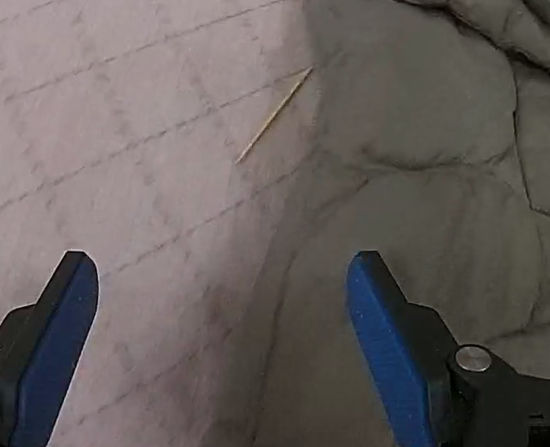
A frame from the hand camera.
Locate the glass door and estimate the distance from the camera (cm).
I don't see a glass door.
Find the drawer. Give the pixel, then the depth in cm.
I can't tell, because I don't see any drawer.
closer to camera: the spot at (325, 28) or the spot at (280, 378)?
The spot at (280, 378)
